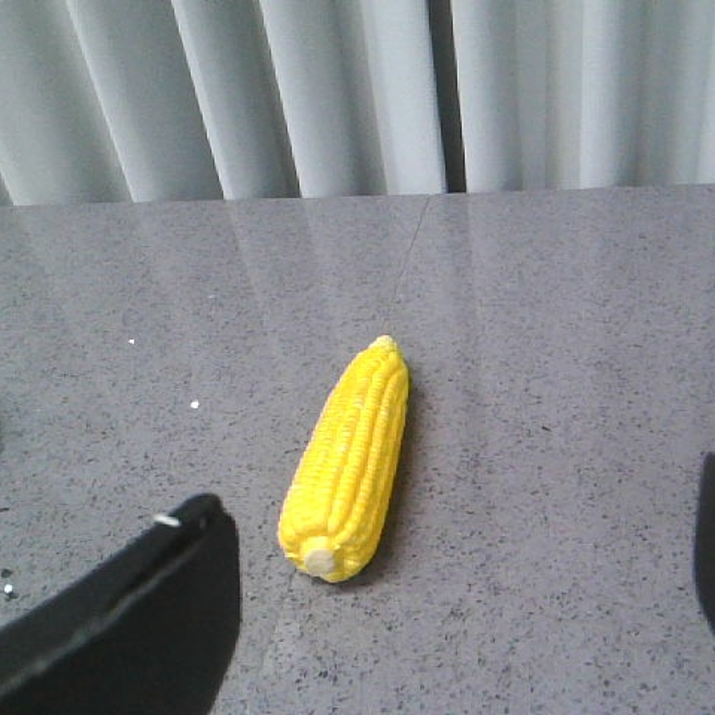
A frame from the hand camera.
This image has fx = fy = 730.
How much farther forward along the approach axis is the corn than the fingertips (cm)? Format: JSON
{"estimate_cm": 22.3}
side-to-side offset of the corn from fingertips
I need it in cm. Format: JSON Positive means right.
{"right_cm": -5.7}
